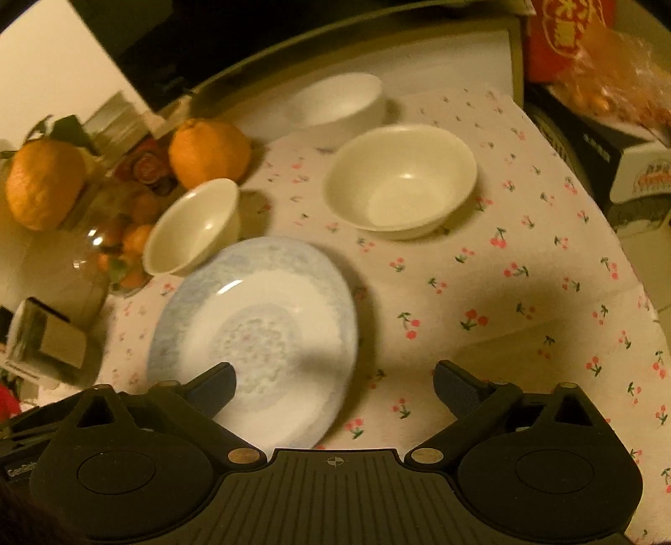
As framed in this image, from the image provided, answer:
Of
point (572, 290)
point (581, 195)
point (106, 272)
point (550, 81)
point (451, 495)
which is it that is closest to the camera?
point (451, 495)

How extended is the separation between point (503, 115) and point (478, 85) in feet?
0.26

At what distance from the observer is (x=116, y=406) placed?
2.55 inches

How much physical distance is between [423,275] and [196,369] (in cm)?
19.2

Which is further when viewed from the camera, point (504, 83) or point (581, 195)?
point (504, 83)

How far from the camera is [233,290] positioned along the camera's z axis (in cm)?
25.3

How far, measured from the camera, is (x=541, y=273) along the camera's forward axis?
17.9cm

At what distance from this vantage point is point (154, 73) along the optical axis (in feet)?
0.79

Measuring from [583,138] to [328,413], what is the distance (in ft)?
1.78

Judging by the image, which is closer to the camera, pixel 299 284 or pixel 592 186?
pixel 299 284

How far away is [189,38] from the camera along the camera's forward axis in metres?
0.22

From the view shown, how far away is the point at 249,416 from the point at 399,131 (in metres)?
0.25

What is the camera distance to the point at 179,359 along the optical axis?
24.0 cm

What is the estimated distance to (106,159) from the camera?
0.913 ft

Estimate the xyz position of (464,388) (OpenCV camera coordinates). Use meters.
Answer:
(0.045, 0.035, 0.100)

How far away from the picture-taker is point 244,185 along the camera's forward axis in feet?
1.11

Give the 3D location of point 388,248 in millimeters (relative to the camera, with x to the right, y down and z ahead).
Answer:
(39, -31, 232)
